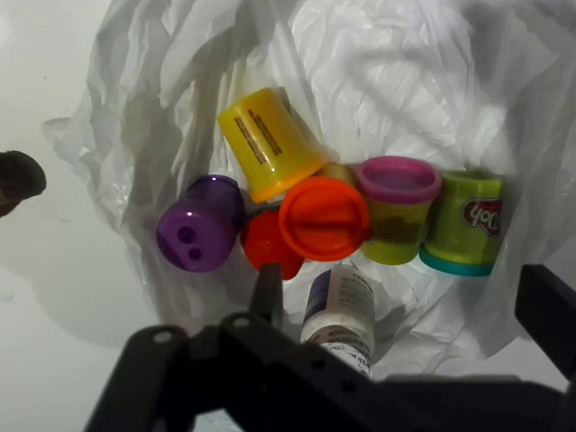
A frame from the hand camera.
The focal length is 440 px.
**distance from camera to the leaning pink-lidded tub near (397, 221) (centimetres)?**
Around 25.4 cm.

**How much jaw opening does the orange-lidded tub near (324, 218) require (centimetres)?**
It measures about 5.1 cm.

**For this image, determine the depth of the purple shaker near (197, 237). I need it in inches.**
I'd say 10.1 in.

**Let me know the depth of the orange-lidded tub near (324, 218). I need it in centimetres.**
About 25.0 cm.

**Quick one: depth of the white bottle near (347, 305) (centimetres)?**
I'd say 27.2 cm.

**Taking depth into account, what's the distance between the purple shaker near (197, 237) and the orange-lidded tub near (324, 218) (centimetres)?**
~7.5 cm

